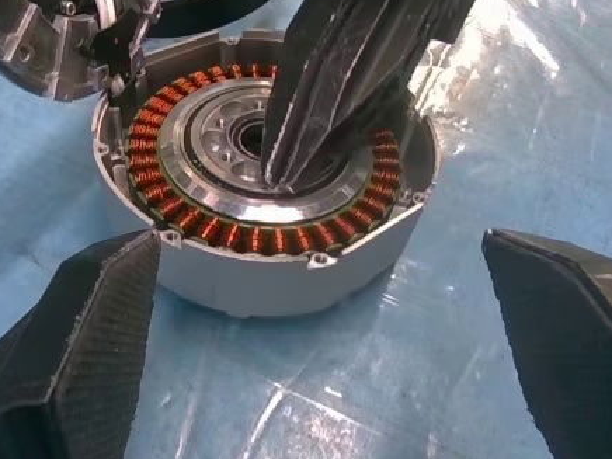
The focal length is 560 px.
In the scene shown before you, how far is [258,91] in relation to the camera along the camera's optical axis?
16.2 cm

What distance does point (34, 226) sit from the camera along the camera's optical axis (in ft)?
0.512

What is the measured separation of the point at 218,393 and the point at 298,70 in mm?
83

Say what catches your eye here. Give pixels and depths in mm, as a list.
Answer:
- motor housing [264, 197]: 137 mm

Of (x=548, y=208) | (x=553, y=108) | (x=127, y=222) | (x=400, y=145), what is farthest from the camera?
(x=553, y=108)

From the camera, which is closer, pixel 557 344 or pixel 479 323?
pixel 557 344

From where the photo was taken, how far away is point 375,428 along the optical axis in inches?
5.36

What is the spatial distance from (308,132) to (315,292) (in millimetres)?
39

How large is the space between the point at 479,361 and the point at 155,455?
0.087m

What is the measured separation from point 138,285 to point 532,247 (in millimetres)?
64

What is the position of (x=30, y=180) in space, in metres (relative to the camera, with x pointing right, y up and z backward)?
(-0.087, 0.016, -0.166)

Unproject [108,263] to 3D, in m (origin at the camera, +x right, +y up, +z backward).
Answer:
(-0.029, -0.005, -0.078)

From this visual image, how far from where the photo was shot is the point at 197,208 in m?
0.133

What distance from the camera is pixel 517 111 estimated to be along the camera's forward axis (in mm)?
225

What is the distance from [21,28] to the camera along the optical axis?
104mm

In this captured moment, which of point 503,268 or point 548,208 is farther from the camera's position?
point 548,208

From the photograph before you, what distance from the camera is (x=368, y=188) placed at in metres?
0.143

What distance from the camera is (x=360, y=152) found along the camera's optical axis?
150 mm
